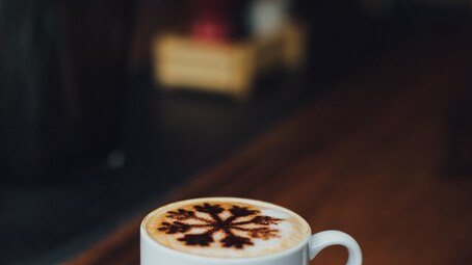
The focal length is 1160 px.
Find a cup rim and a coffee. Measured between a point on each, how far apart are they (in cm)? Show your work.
Cup rim: pixel (226, 259), depth ≈ 55.7 cm
Coffee: pixel (226, 227), depth ≈ 59.6 cm
Gap in the image plane ≈ 1.5 cm
Depth gap = 59.6 - 55.7 = 3.9 cm
Total distance = √(gap in the image plane² + depth gap²) = √(1.5² + 3.9²) = 4.2 cm
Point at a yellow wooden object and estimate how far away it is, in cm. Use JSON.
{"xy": [226, 60], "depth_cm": 116.0}
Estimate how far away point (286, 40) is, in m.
1.254
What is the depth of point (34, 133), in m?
0.869
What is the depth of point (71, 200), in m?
0.872
